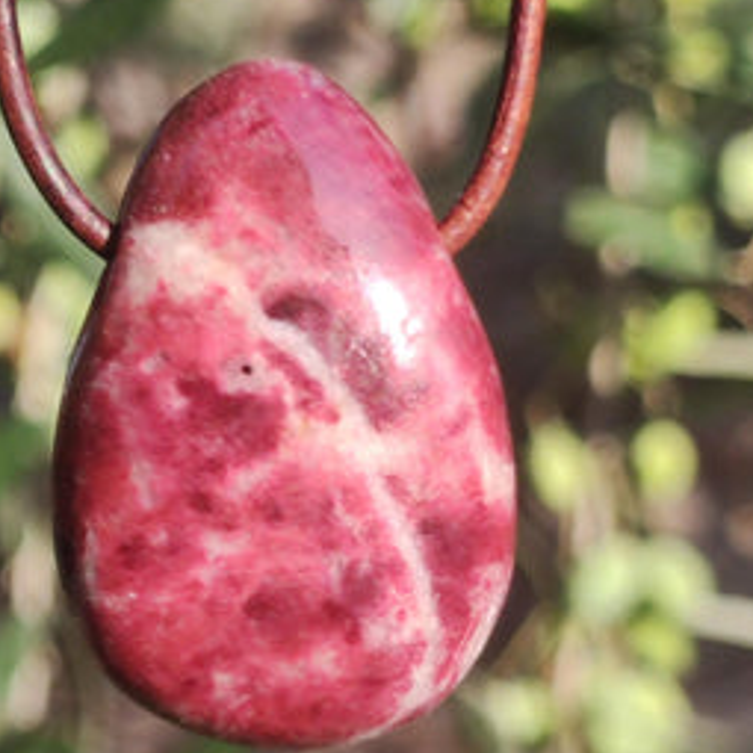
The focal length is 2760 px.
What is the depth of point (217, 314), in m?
0.128
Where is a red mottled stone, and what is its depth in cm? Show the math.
Pixel: (282, 429)
Edges: (264, 63), (299, 742)
Size in pixels = √((299 - 264)² + (742 - 63)²) = 680 px
Real size ≈ 3.2 cm
Distance from the camera = focal length · real size / size in pixels = 2760 · 3.2 / 680 = 13.0 cm
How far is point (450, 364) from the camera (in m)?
0.130
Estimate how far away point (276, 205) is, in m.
0.130
